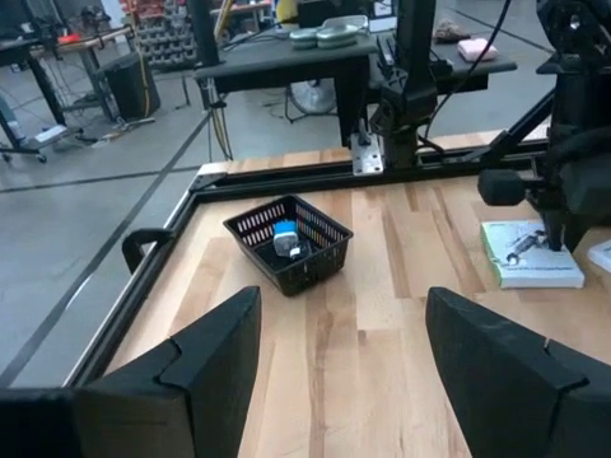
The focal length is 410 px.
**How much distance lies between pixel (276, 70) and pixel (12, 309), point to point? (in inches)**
~76.1 in

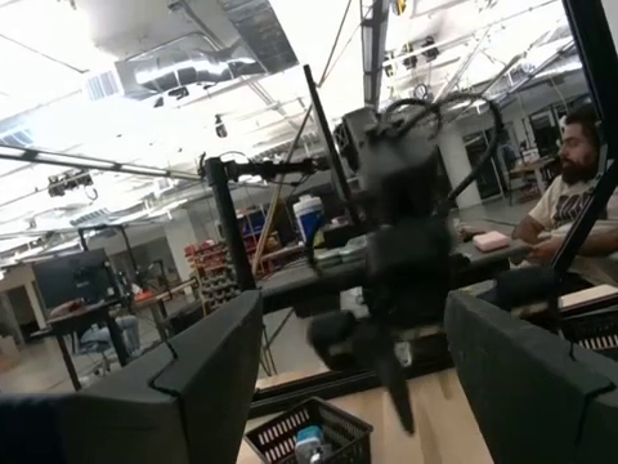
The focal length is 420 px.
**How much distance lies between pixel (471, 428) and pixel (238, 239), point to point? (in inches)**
~33.1 in

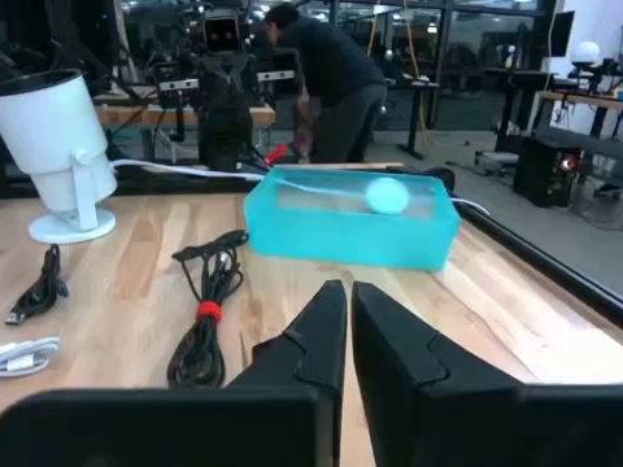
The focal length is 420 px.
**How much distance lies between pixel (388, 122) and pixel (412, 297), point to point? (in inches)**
~168.7 in

